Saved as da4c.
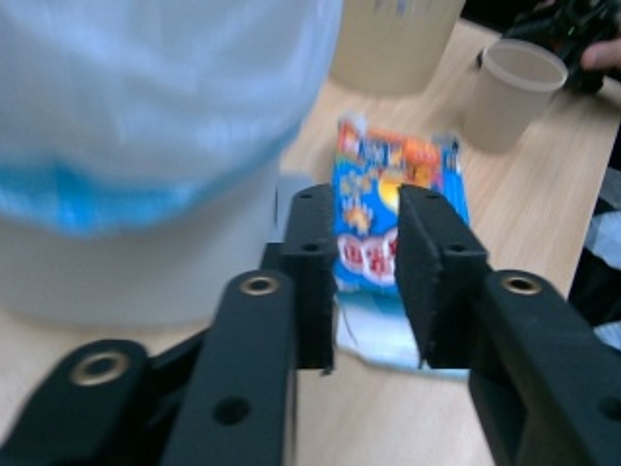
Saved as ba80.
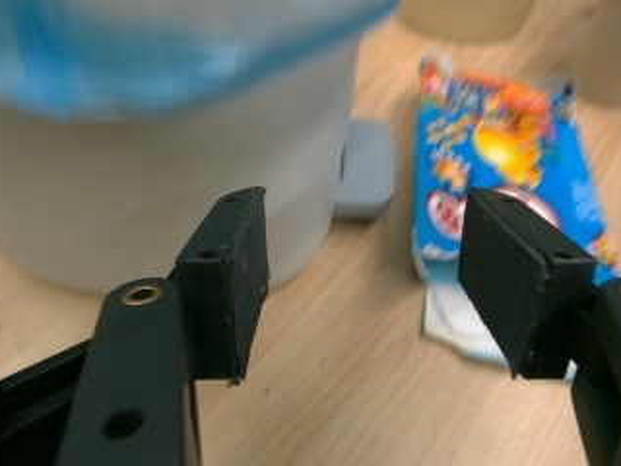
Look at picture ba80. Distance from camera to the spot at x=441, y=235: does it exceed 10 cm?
yes
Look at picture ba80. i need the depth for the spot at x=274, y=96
11.9 cm
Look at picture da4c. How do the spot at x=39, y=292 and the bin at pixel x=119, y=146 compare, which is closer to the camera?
the bin at pixel x=119, y=146
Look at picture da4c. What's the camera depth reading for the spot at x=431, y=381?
25.6 cm
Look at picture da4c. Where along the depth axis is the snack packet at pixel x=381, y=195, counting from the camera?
31.2 cm
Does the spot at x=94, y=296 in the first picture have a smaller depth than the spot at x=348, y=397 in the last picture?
no
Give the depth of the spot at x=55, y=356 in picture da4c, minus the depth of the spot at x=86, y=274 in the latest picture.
5.8 cm
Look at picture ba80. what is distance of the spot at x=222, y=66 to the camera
8.1 cm
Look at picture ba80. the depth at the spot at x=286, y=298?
21.3 cm
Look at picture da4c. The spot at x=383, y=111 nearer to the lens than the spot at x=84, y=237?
no
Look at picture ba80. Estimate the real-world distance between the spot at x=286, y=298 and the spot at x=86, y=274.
9.1 cm
